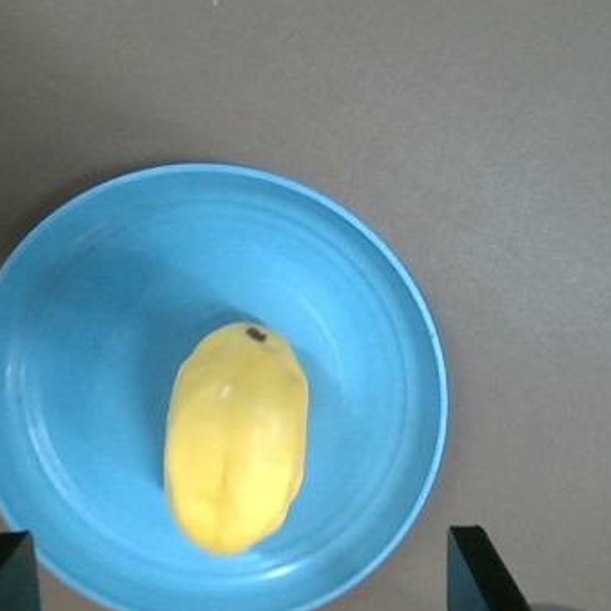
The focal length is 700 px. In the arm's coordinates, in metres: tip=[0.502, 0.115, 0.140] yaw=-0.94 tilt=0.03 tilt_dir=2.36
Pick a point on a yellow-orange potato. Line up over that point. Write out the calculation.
Yellow-orange potato: at (234, 437)
Where the gripper would land: (265, 462)
Gap right in the image ≈ -0.011 m
Gap up in the image ≈ 0.009 m
Image right, in the arm's axes = (cos(yaw), sin(yaw)) = (cos(-0.94), sin(-0.94)) = (0.590, -0.808)
Image up, in the arm's axes = (-sin(yaw), cos(yaw)) = (0.808, 0.590)
Move = gap right · image right + gap up · image up = -0.011 · (0.590, -0.808) + 0.009 · (0.808, 0.590) = (0.001, 0.014) m
Target = tip + move = (0.502, 0.115) + (0.001, 0.014) = (0.503, 0.129) m
Length of the move = √(0.001² + 0.014²) = 0.014 m
Already lined up (within 0.02 m)? 0.014 < 0.02, so yes
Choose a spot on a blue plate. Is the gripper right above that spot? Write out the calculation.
Blue plate: at (69, 372)
Where the gripper would land: (265, 462)
Gap right in the image ≈ -0.086 m
Gap up in the image ≈ 0.022 m
Image right, in the arm's axes = (cos(yaw), sin(yaw)) = (cos(-0.94), sin(-0.94)) = (0.590, -0.808)
Image up, in the arm's axes = (-sin(yaw), cos(yaw)) = (0.808, 0.590)
Move = gap right · image right + gap up · image up = -0.086 · (0.590, -0.808) + 0.022 · (0.808, 0.590) = (-0.033, 0.082) m
Target = tip + move = (0.502, 0.115) + (-0.033, 0.082) = (0.469, 0.197) m
Length of the move = √((-0.033)² + 0.082²) = 0.088 m
Lined up (within 0.02 m)? 0.088 ≥ 0.02, so no
